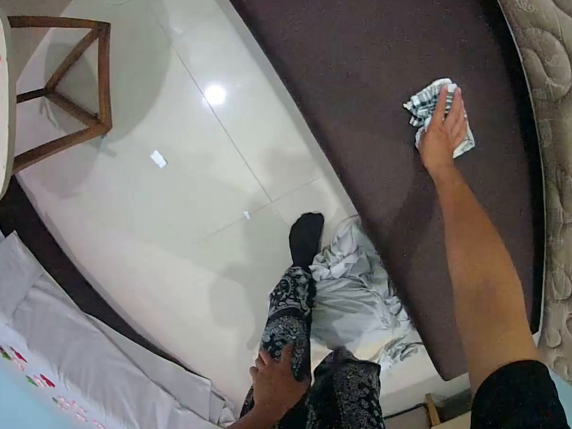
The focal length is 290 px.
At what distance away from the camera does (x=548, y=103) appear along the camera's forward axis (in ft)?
1.110

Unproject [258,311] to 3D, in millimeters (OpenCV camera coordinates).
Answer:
(-120, 402, 1154)

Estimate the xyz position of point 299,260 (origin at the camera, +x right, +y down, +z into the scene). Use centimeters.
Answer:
(4.5, 15.9, 98.3)

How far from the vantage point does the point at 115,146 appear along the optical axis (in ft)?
2.758

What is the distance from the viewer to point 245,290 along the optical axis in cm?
109.3

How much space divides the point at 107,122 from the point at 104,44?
0.271m

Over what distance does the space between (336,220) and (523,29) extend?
76.2cm

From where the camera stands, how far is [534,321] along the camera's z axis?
2.390 ft

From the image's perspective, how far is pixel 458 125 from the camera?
1.509 feet

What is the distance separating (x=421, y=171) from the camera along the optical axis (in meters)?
0.529

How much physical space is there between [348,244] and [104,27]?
1081mm

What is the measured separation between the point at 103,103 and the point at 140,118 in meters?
0.155

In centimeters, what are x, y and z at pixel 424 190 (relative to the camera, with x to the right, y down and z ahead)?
(28.2, -4.9, 53.9)

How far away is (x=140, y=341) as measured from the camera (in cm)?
124.3

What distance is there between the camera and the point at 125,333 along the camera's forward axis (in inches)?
46.72

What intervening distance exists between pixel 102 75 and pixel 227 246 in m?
0.750

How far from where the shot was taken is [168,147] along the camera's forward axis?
0.846 metres

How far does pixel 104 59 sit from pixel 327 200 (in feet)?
2.900
